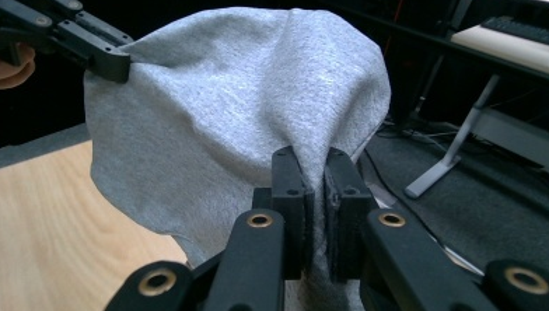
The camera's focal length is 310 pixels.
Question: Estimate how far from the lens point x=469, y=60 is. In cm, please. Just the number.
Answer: 90.6

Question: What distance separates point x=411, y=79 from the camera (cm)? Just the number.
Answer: 185.9

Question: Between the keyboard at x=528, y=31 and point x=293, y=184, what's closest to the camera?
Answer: point x=293, y=184

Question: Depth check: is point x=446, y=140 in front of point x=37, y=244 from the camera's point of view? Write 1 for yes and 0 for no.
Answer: 0

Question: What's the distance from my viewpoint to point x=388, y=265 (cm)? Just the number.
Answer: 6.2

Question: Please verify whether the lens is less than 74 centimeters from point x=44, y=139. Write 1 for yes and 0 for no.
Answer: 0

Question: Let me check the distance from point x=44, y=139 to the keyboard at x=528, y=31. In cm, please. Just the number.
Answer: 215.0

